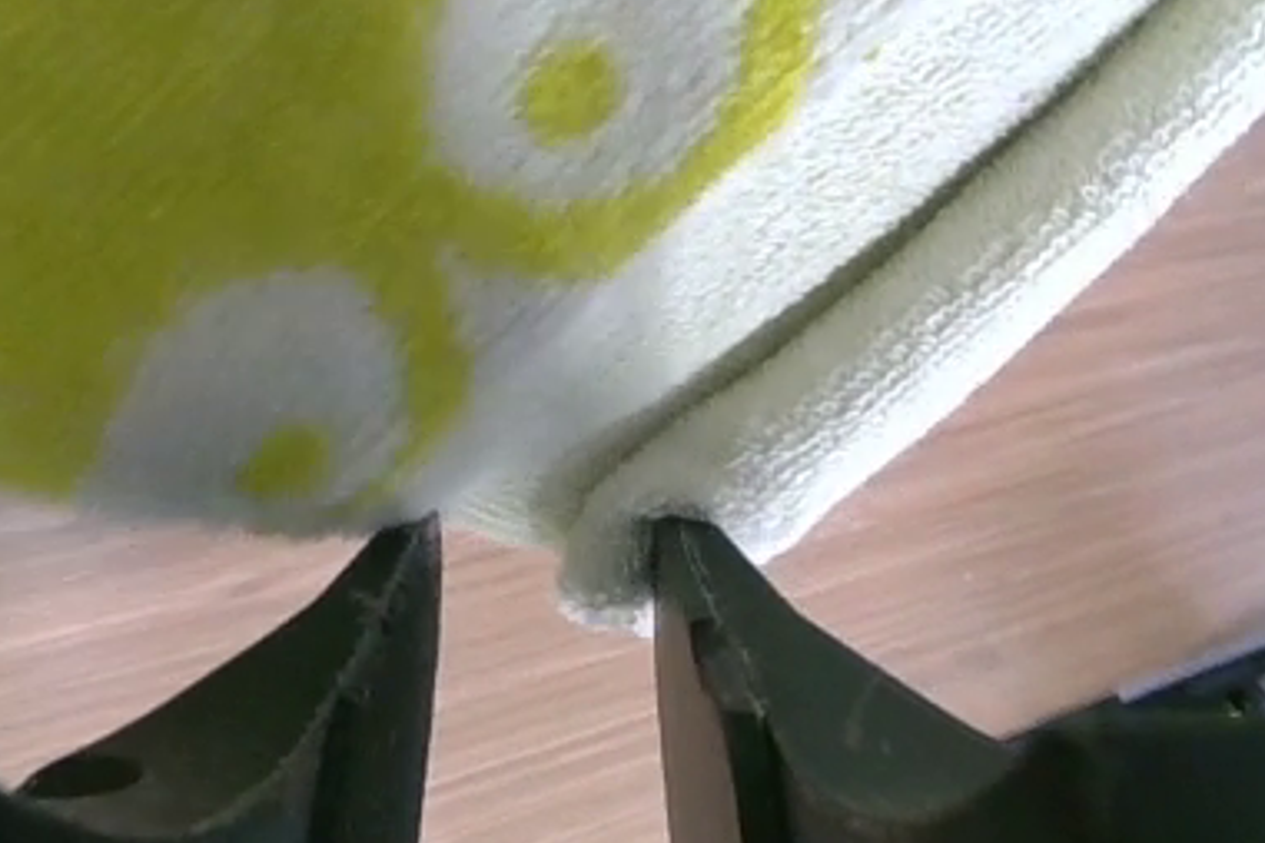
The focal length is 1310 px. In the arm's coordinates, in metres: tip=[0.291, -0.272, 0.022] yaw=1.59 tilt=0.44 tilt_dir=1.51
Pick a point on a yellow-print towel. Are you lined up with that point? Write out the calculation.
Yellow-print towel: pixel (273, 44)
Spot straight below the gripper: (554, 525)
Error right in the picture ≈ -0.019 m
Error up in the picture ≈ 0.071 m
Picture right, in the arm's axes = (cos(yaw), sin(yaw)) = (cos(1.59), sin(1.59)) = (-0.019, 1.000)
Picture up, in the arm's axes = (-sin(yaw), cos(yaw)) = (-1.000, -0.019)
Move = error right · picture right + error up · picture up = -0.019 · (-0.019, 1.000) + 0.071 · (-1.000, -0.019) = (-0.071, -0.020) m
Target = tip + move = (0.291, -0.272) + (-0.071, -0.020) = (0.220, -0.292) m
Distance to move = √((-0.071)² + (-0.020)²) = 0.074 m
Lined up (within 0.02 m)? 0.074 ≥ 0.02, so no
